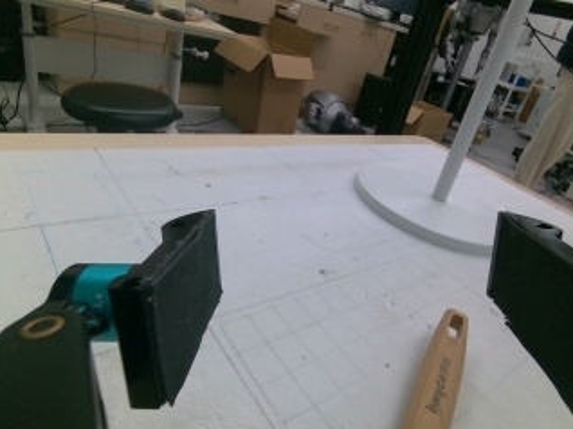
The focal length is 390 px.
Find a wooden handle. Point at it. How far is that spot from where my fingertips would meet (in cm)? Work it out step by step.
Where the fingertips would meet: pixel (353, 237), depth ≈ 11.2 cm
Wooden handle: pixel (440, 374), depth ≈ 21.3 cm
Ahead = object depth − fingertip depth = 21.3 − 11.2 = 10.1 cm
Right of the fingertips ≈ 5.8 cm
Down from the fingertips ≈ 8.1 cm
Distance = √(ahead² + right² + down²) = √(10.1² + 5.8² + 8.1²) = 14.2 cm
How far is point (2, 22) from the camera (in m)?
1.947
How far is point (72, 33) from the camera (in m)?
1.818
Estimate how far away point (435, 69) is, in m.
3.579
